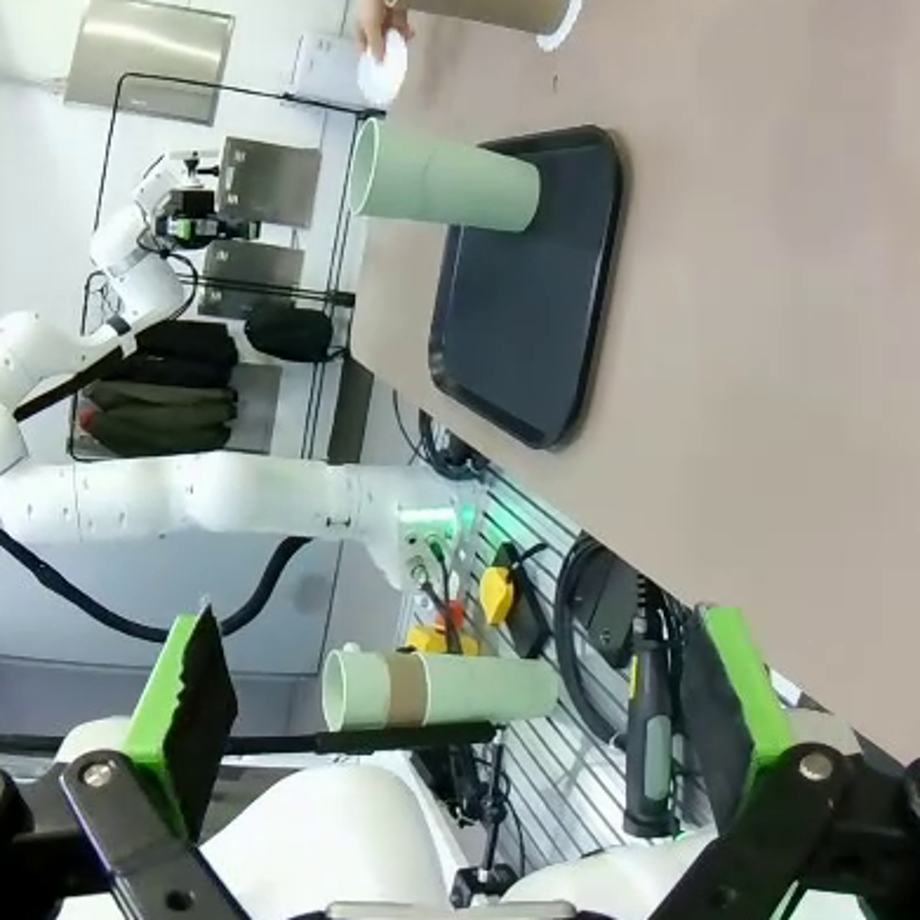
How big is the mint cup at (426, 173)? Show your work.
Actual span ~ 16.8 cm
Edges: (352, 166), (537, 185)
Span in the image = sqrt((537 - 352)**2 + (185 - 166)**2) = 186 px
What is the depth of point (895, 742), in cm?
33.0
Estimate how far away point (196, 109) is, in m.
4.290
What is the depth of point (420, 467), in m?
1.219
